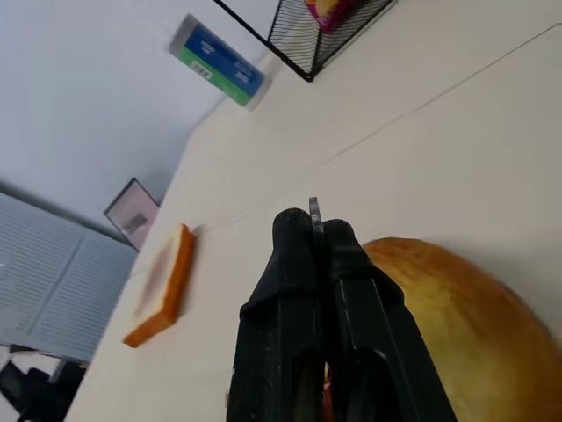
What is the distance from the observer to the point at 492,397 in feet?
0.332

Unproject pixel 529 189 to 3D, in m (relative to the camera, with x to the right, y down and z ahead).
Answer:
(0.102, -0.009, 0.138)

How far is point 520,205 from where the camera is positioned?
0.453 feet

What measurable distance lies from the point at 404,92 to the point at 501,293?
0.166m

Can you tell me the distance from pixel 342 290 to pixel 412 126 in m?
0.177

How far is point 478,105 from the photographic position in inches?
7.12

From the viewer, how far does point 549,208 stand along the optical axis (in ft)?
0.423

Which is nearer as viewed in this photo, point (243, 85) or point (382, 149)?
point (382, 149)

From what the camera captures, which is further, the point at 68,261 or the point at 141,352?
the point at 68,261

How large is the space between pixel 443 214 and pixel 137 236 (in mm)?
1099

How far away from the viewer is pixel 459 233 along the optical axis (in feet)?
0.501

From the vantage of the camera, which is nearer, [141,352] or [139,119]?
[141,352]

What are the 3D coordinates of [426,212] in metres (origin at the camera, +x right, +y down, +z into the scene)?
(0.074, 0.001, 0.172)

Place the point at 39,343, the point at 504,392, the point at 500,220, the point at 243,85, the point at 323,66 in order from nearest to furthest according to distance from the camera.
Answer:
1. the point at 504,392
2. the point at 500,220
3. the point at 323,66
4. the point at 243,85
5. the point at 39,343

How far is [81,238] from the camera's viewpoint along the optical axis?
4.482 ft

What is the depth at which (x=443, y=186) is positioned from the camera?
172mm

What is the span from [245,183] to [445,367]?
306 mm

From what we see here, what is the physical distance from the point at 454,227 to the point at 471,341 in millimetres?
59

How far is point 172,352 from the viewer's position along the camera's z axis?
1.084ft

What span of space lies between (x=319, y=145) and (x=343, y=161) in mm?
49

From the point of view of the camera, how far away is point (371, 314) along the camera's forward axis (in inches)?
2.45

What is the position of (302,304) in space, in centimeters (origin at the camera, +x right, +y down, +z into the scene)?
(0.5, 1.7, 6.3)

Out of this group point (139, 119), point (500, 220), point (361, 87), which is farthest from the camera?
point (139, 119)
